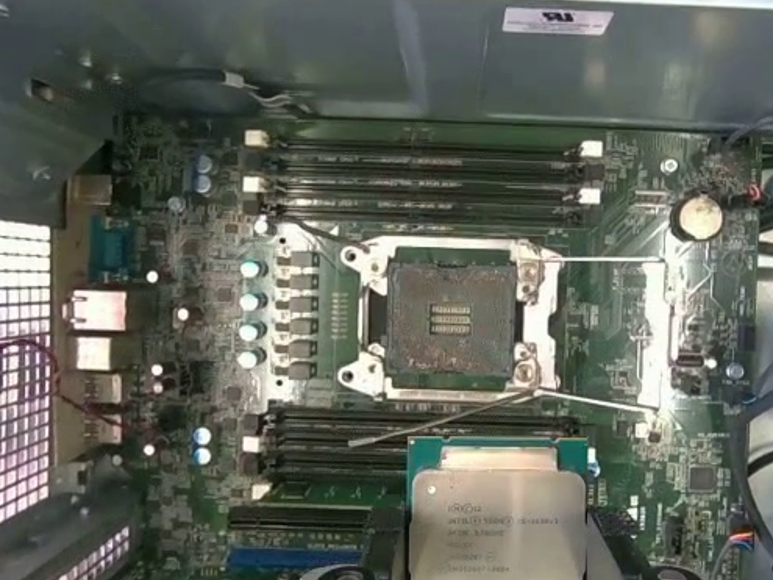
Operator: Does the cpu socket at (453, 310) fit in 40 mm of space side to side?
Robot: no
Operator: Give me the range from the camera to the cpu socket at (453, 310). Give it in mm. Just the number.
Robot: 288
